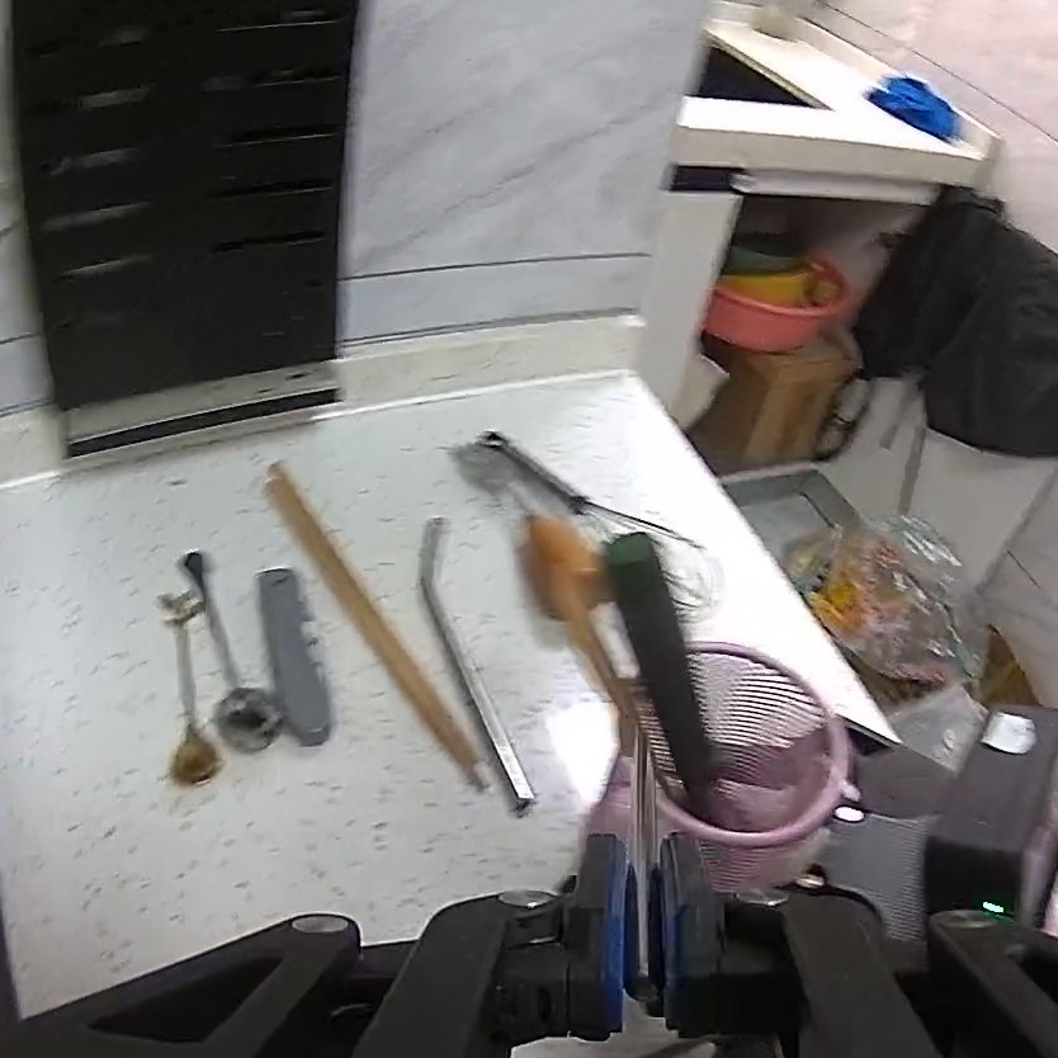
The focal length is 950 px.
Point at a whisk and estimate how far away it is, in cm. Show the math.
Location: (496, 462)
Endpoints: (473, 441), (718, 594)
Size in pixels = √((718 - 473)² + (594 - 441)²) = 289 px
Physical size ≈ 17.0 cm
Depth = focal length × physical size / size in pixels = 950 × 17.0 / 289 = 55.9 cm
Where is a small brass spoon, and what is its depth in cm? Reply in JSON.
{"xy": [193, 760], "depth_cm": 37.6}
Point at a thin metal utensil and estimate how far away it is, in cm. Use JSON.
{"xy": [250, 721], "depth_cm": 39.3}
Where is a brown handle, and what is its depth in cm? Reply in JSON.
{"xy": [284, 496], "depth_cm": 48.6}
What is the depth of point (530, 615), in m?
0.475
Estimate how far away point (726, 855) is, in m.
0.319
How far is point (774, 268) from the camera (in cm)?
143.0
